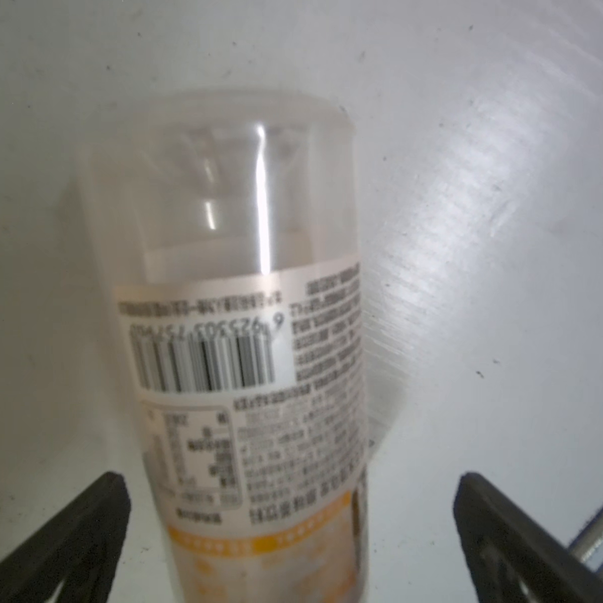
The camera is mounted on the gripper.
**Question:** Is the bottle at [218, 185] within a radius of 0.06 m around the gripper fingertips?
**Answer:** nope

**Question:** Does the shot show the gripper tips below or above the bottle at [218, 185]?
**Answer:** below

